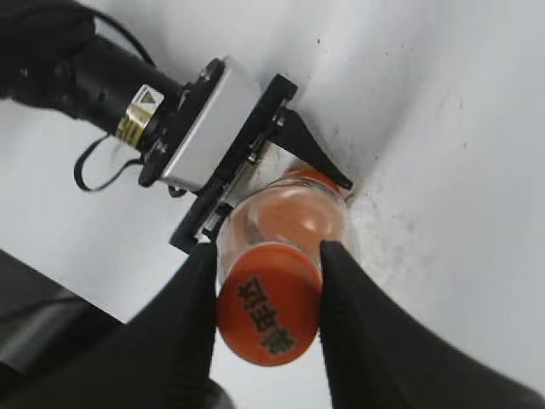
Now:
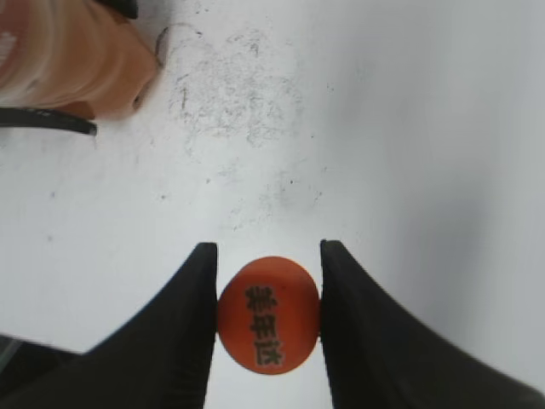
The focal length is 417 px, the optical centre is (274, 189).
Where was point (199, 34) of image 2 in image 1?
[373, 208]
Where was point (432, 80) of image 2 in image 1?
[521, 292]
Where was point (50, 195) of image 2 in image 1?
hidden
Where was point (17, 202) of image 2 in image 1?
hidden
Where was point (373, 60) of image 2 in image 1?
[486, 265]
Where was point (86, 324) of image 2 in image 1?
[229, 366]
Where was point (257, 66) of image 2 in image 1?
[405, 242]
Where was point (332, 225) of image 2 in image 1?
hidden
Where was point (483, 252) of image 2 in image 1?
out of view
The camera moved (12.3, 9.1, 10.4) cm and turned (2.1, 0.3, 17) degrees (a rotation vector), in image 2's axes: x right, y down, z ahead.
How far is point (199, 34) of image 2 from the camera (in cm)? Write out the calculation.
Same point in image 1: (373, 208)
Lens distortion: small
Corrected for the turn = (373, 208) rotated by (-2.1, -0.3, -17) degrees = (374, 194)
Disparity in x = 374 − 199 = 175 px
Pixels from centre = 374 − 274 = 100 px
Depth = (focal length × move right − pixels from centre × move ahead) ÷ disparity = (417 × 12.3 − 100 × 10.4) ÷ 175 = (5129.1 − 1040) ÷ 175 = 4089.1 ÷ 175 = 23.4 cm
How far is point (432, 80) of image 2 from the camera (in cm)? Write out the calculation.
Same point in image 1: (521, 292)
Lens distortion: small
Corrected for the turn = (521, 292) rotated by (-2.1, -0.3, -17) degrees = (541, 231)
Disparity in y = 231 − 80 = 151 px
Pixels from centre = 231 − 189 = 42 px
Depth = (focal length × move down − pixels from centre × move ahead) ÷ disparity = (417 × 9.1 − 42 × 10.4) ÷ 151 = (3794.7 − 436.8) ÷ 151 = 3357.9 ÷ 151 = 22.2 cm
